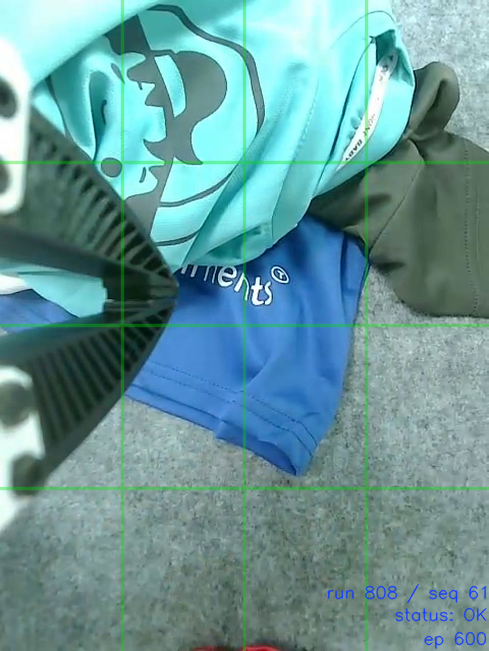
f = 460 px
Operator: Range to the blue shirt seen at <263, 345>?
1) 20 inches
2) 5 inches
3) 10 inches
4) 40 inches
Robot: 3)
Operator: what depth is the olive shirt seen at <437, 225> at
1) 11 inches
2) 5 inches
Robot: 1)
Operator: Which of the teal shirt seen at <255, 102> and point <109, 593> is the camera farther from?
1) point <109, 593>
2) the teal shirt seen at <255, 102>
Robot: 1)
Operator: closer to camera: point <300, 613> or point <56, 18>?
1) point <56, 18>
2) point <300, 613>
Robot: 1)
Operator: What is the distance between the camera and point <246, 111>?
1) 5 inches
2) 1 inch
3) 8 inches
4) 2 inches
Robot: 3)
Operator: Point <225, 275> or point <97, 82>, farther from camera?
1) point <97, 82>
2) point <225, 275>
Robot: 2)
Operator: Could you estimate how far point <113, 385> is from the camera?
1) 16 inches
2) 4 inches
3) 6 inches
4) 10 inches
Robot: 2)
